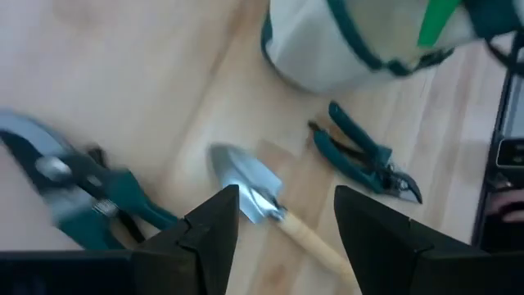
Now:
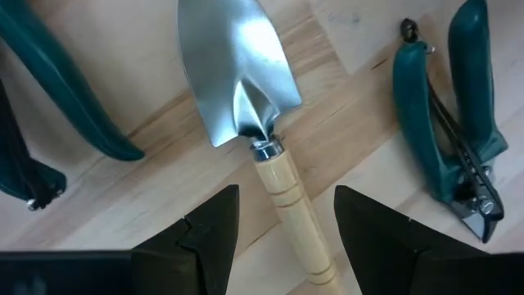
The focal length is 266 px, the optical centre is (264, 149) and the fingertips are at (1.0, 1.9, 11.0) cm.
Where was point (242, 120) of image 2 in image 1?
[263, 207]
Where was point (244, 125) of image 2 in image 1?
[265, 209]
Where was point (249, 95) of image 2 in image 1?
[259, 193]
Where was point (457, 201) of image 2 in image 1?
[387, 189]
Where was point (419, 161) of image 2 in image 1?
[355, 179]
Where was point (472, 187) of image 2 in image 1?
[389, 178]
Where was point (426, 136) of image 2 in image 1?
[350, 167]
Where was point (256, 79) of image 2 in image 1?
[259, 184]
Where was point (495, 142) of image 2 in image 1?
[383, 151]
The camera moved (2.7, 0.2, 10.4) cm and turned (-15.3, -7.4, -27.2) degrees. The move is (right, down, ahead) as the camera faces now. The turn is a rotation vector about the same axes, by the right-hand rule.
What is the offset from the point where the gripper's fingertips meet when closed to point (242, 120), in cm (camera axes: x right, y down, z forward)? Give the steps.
Same point in image 1: (263, 207)
Lens distortion: small
Corrected for the turn = (263, 207) rotated by (15.3, 7.4, 27.2) degrees = (287, 139)
Parallax in x = 287 - 242 = 45 px
Pixels from centre = 287 - 264 = 23 px
Depth = (focal length · move right - pixels from centre · move ahead) / parallax = (266 · 2.7 - 23 · 10.4) / 45 = (718.2 - 239.2) / 45 = 479 / 45 = 10.6 cm
Right of the camera = (x - centre x) · depth / focal length = (242 - 264) · 10.6 / 266 = -0.9 cm
Down from the camera = (y - centre y) · depth / focal length = (120 - 149) · 10.6 / 266 = -1.2 cm
From the fingertips = (right, down, depth) - fingertips = (-0.9, -1.2, 10.6) - (1.0, 1.9, 11.0) = (-1.9, -3.1, -0.4) cm
Is that point where the fingertips would close? no
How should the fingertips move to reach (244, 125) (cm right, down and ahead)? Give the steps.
Same point in image 1: (265, 209)
Lens distortion: small
Corrected for the turn = (265, 209) rotated by (15.3, 7.4, 27.2) degrees = (287, 142)
Parallax in x = 287 - 244 = 43 px
Pixels from centre = 287 - 264 = 23 px
Depth = (focal length · move right - pixels from centre · move ahead) / parallax = (266 · 2.7 - 23 · 10.4) / 43 = (718.2 - 239.2) / 43 = 479 / 43 = 11.1 cm
Right of the camera = (x - centre x) · depth / focal length = (244 - 264) · 11.1 / 266 = -0.8 cm
Down from the camera = (y - centre y) · depth / focal length = (125 - 149) · 11.1 / 266 = -1.0 cm
From the fingertips = (right, down, depth) - fingertips = (-0.8, -1.0, 11.1) - (1.0, 1.9, 11.0) = (-1.8, -2.9, 0.1) cm
Is that point where the fingertips would close? no
